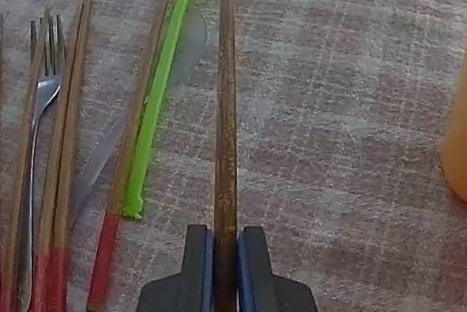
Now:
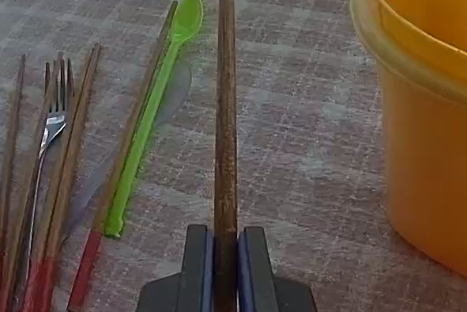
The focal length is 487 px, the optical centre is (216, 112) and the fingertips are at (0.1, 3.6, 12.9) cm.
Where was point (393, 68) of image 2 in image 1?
out of view
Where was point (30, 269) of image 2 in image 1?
[35, 263]
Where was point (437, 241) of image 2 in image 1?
out of view
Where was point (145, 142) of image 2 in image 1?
[160, 107]
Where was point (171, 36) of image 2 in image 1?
out of view
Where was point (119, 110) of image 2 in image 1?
[121, 71]
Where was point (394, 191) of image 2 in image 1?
[456, 148]
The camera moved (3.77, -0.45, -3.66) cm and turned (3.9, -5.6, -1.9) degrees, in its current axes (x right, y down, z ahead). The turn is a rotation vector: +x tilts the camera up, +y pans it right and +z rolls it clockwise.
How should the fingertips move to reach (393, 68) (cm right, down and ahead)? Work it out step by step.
Same point in image 1: out of view, so can't triangulate
Depth ≈ 11.8 cm
Right of the camera ≈ 4.5 cm
Down from the camera ≈ -1.1 cm
From the fingertips = (right, down, depth) − fingertips = (4.5, -1.1, 11.8) − (0.1, 3.6, 12.9) = (4.4, -4.7, -1.1) cm
Would the fingertips close on that exact spot? no
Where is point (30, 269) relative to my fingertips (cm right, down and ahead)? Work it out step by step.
Same point in image 1: (35, 263)
Lens distortion: too large to triangulate
Depth ≈ 24.8 cm
Right of the camera ≈ -10.4 cm
Down from the camera ≈ 8.8 cm
From the fingertips = (right, down, depth) − fingertips = (-10.4, 8.8, 24.8) − (0.1, 3.6, 12.9) = (-10.5, 5.2, 11.9) cm
Would the fingertips close on that exact spot? no
